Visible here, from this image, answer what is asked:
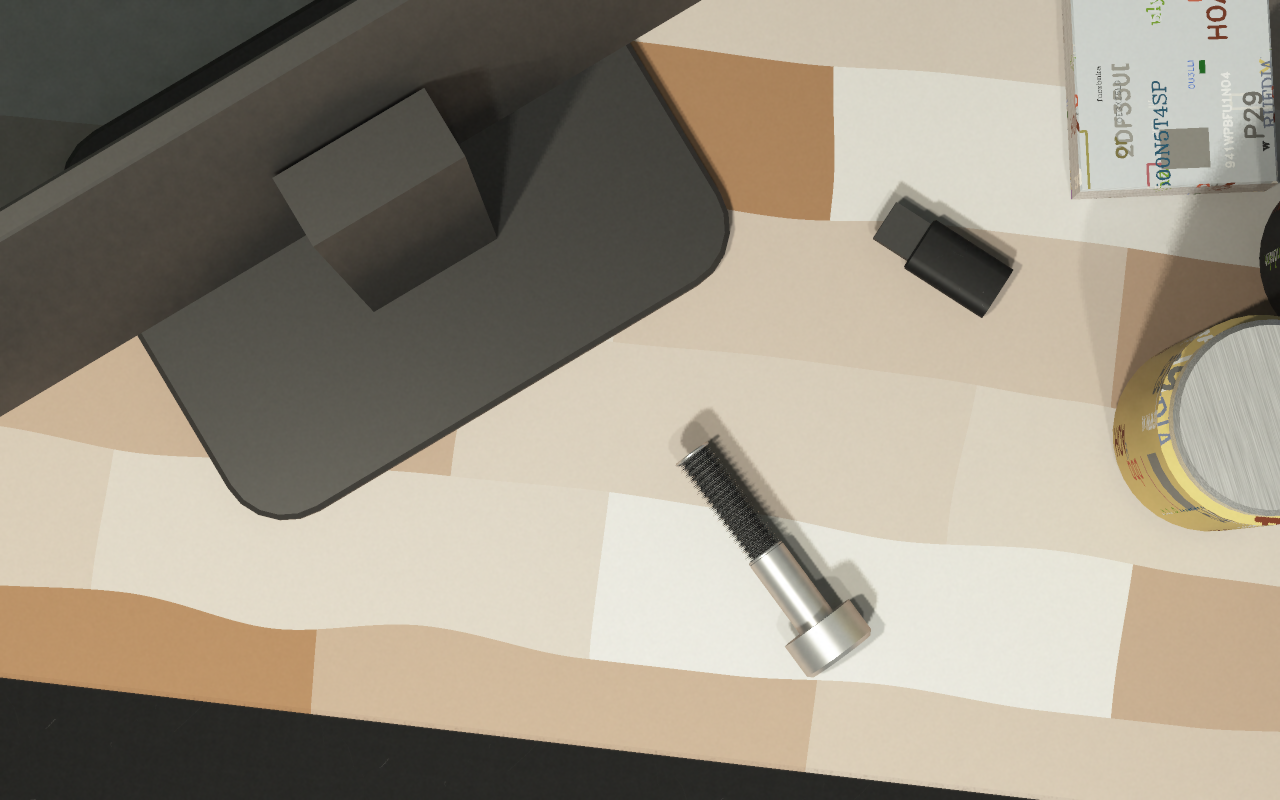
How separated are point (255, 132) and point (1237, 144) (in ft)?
1.56

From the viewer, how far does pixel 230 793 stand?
2.17 meters

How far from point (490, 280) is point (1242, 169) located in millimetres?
289

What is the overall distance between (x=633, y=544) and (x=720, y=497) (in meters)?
0.04

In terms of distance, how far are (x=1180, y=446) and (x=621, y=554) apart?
246 millimetres

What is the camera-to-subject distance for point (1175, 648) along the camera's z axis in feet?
4.71

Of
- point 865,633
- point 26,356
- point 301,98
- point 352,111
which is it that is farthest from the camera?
point 865,633

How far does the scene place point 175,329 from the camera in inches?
56.40

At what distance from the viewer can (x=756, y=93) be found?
1.45 meters

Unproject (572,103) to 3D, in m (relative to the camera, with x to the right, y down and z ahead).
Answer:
(-0.026, -0.114, 1.437)

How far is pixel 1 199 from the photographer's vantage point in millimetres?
1445

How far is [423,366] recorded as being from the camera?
4.698ft

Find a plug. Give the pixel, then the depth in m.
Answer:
(944,259), 1.430 m

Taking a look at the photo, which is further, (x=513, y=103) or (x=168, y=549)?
(x=168, y=549)

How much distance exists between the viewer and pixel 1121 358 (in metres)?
1.44

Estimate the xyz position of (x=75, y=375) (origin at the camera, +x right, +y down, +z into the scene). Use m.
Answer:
(-0.217, -0.009, 1.442)

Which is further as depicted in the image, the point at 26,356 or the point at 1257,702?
the point at 1257,702

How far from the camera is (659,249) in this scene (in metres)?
1.43
